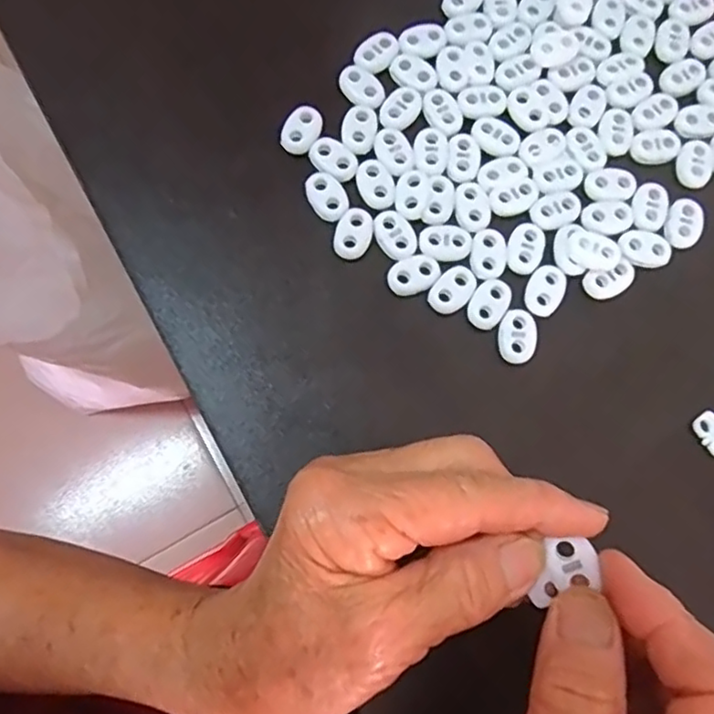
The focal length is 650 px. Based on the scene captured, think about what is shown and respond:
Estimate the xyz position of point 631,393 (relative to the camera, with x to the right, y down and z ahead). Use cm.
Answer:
(11.5, 1.5, 27.0)

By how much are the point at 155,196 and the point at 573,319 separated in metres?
0.184

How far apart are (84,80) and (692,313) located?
1.132ft

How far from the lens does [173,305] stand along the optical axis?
26.4 cm

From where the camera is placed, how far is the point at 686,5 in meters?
0.310

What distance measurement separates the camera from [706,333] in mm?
275

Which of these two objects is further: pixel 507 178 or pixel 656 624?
pixel 507 178

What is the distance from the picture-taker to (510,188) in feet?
0.927

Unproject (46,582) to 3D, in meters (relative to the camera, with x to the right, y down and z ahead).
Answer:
(-0.117, 0.085, 0.243)

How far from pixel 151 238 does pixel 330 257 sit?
0.075 metres

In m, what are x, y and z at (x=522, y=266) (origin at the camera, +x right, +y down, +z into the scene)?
(0.071, -0.039, 0.275)

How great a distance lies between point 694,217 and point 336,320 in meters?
0.164

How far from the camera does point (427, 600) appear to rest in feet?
0.585

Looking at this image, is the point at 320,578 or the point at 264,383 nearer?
the point at 320,578

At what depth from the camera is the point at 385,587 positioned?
6.89 inches

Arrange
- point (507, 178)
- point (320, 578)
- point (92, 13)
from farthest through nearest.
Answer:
1. point (92, 13)
2. point (507, 178)
3. point (320, 578)

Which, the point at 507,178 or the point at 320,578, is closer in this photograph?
the point at 320,578

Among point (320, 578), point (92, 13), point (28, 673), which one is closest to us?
point (320, 578)

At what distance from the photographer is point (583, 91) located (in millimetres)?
295

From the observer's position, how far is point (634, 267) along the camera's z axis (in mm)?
277

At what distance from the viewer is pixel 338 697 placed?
0.178 m

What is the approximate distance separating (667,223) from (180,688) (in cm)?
26.3

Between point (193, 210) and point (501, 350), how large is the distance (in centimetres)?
14.2
